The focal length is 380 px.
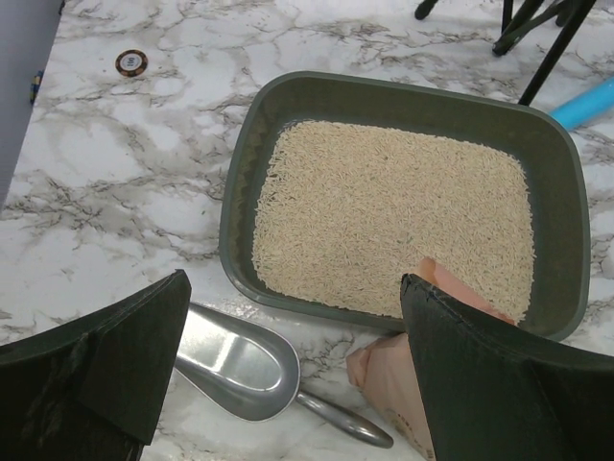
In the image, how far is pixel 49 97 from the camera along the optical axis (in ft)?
1.497

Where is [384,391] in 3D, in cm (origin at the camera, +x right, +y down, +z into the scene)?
(6.4, 13.3, 31.9)

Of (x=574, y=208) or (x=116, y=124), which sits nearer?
(x=574, y=208)

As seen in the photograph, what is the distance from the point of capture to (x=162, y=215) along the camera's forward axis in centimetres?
41.9

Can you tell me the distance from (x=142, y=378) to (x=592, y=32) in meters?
0.687

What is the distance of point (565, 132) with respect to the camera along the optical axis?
39.6 centimetres

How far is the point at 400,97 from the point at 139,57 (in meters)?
0.332

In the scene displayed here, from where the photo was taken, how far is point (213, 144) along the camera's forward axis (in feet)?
1.465

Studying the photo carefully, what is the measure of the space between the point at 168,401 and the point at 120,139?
0.300m

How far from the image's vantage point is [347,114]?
0.448 m

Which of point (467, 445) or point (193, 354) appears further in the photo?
point (193, 354)

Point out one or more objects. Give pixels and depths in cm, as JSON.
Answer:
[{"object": "beige granules", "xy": [393, 211], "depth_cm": 42.2}]

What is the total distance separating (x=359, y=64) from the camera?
48.9 centimetres

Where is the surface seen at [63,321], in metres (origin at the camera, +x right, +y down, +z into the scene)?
(-0.253, 0.088, 0.382)

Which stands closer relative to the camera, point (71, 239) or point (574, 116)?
point (71, 239)

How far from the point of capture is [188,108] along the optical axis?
460mm

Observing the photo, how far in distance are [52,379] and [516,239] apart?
0.448 m

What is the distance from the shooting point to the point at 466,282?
0.400 meters
